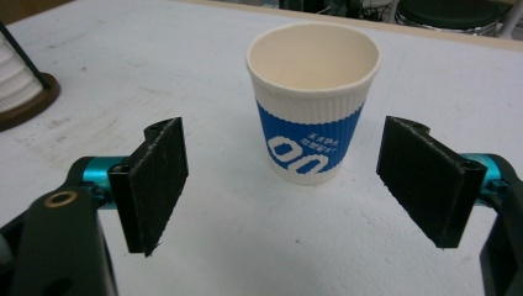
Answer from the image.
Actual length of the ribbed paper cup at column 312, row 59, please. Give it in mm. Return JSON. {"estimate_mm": 101}
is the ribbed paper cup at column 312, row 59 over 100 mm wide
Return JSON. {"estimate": false}
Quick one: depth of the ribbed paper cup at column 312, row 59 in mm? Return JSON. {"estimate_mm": 185}
